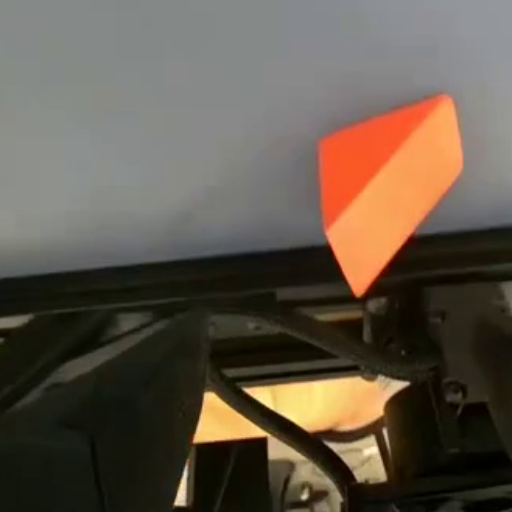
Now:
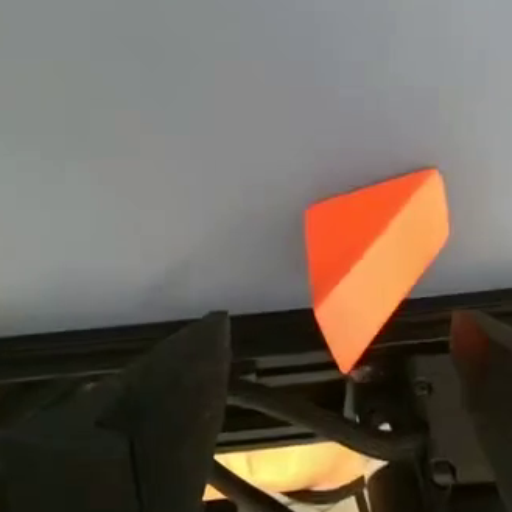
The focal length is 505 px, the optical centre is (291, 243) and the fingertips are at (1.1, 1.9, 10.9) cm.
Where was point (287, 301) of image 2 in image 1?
[304, 235]
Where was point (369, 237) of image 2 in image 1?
[377, 163]
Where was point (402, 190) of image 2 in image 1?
[413, 117]
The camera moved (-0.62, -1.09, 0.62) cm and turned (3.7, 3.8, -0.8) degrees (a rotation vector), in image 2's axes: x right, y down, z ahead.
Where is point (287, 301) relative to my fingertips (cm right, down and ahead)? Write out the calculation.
Same point in image 1: (304, 235)
Lens distortion: small
With the camera's turn undone = (304, 235) rotated by (-3.7, -3.8, 0.8) degrees = (270, 268)
Shift in y = 268 - 301 = -33 px
Pixels from centre = 268 - 243 = 25 px
Depth = (focal length * move down - pixels from centre * move ahead) / shift = (505 * (-1.09) - 25 * 0.62) / (-33) = (-550.45 - 15.5) / (-33) = -565.95 / (-33) = 17.2 cm
Right of the camera = (x - centre x) * depth / focal length = (287 - 291) * 17.2 / 505 = -0.1 cm
Down from the camera = (y - centre y) * depth / focal length = (301 - 243) * 17.2 / 505 = 2.0 cm
From the fingertips = (right, down, depth) - fingertips = (-0.1, 2.0, 17.2) - (1.1, 1.9, 10.9) = (-1.2, 0.1, 6.3) cm
Between the fingers? no
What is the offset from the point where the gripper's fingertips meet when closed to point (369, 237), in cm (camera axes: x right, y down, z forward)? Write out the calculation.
Same point in image 1: (377, 163)
Lens distortion: small
With the camera's turn undone = (377, 163) rotated by (-3.7, -3.8, 0.8) degrees = (343, 198)
Shift in y = 198 - 237 = -39 px
Pixels from centre = 198 - 243 = -45 px
Depth = (focal length * move down - pixels from centre * move ahead) / shift = (505 * (-1.09) - (-45) * 0.62) / (-39) = (-550.45 - (-27.9)) / (-39) = -522.55 / (-39) = 13.4 cm
Right of the camera = (x - centre x) * depth / focal length = (369 - 291) * 13.4 / 505 = 2.1 cm
Down from the camera = (y - centre y) * depth / focal length = (237 - 243) * 13.4 / 505 = -0.2 cm
From the fingertips = (right, down, depth) - fingertips = (2.1, -0.2, 13.4) - (1.1, 1.9, 10.9) = (1.0, -2.1, 2.5) cm
Between the fingers? no
